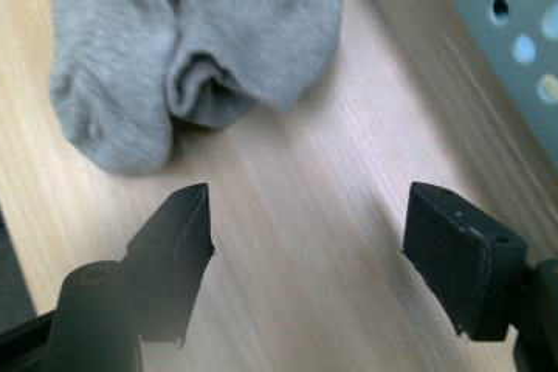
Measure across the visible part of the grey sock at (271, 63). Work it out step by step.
Physical size: about 5.1 cm
Endpoints: (171, 63), (327, 63)
Size in pixels = 327 - 171 = 156 px
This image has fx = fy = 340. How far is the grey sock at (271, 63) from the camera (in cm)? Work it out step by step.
Distance = focal length * physical size / size in pixels = 340 * 5.1 / 156 = 11.1 cm
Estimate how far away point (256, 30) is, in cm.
12.3
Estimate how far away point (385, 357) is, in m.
0.124
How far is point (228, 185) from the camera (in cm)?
13.9
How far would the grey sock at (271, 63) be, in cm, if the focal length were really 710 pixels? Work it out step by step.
Distance = focal length * physical size / size in pixels = 710 * 5.1 / 156 = 23.2 cm
